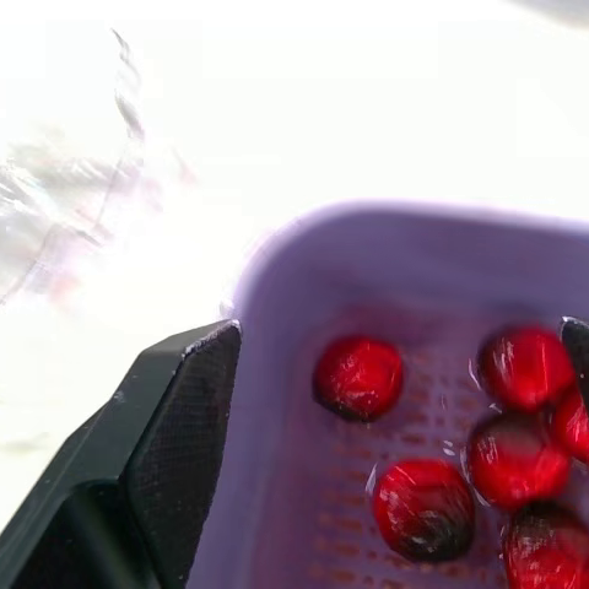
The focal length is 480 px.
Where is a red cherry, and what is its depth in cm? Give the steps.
Pixel: (423, 502)
Edges: (373, 510), (474, 510)
Apparent size = 474 - 373 = 101 px
Physical size ≈ 3.2 cm
Distance = focal length * physical size / apparent size = 480 * 3.2 / 101 = 15.2 cm
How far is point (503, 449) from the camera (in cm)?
15.3
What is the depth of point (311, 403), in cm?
17.6
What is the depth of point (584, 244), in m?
0.132
